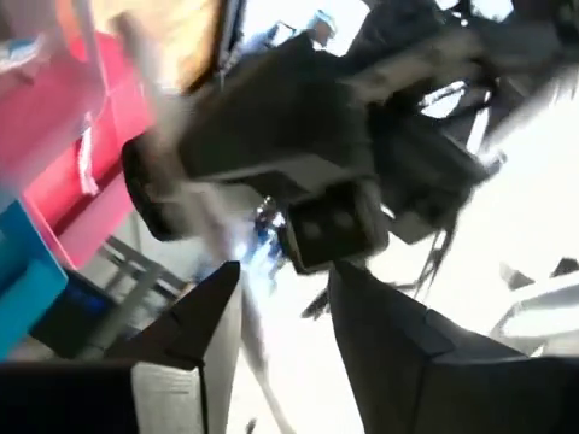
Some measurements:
Which has more distance from the camera: the spot at pixel x=24, y=63 or the spot at pixel x=5, y=264?
the spot at pixel x=5, y=264
Which has more distance from the camera: the spot at pixel x=241, y=97 or the spot at pixel x=204, y=57?
the spot at pixel x=204, y=57
Which has more distance from the camera: the spot at pixel x=23, y=367 or the spot at pixel x=63, y=333?
the spot at pixel x=63, y=333
